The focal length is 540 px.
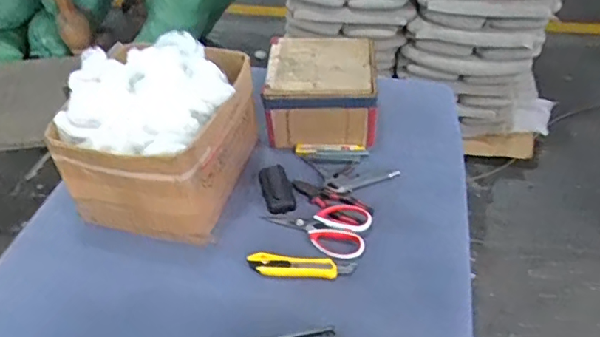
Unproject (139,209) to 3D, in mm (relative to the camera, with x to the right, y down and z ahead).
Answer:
(-259, 66, 866)

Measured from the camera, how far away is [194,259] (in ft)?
2.871

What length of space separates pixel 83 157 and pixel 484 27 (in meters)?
1.322

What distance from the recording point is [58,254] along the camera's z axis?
88.8 cm

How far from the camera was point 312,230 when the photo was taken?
90.1 cm

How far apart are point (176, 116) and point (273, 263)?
27.8 cm

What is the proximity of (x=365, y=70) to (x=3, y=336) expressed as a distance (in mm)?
764

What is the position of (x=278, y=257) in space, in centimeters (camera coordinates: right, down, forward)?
(-3.5, 14.2, 85.8)

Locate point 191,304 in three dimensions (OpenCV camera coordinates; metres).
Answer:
(-0.169, 0.213, 0.842)

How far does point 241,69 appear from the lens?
94.5 centimetres

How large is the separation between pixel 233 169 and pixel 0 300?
1.395ft

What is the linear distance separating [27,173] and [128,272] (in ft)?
5.097

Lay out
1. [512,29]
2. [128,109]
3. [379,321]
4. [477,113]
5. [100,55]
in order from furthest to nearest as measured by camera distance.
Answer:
[477,113] → [512,29] → [100,55] → [128,109] → [379,321]

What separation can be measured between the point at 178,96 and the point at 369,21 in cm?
115.0

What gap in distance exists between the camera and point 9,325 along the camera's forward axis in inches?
32.59

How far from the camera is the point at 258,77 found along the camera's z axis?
121.6 centimetres

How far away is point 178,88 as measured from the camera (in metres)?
0.878

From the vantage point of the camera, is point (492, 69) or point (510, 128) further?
point (510, 128)

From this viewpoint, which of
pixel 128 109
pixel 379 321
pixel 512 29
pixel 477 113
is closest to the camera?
pixel 379 321

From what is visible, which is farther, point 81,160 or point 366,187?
point 366,187

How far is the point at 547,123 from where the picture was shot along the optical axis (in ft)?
7.080

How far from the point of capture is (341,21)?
193.0 cm

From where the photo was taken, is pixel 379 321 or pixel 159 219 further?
pixel 159 219
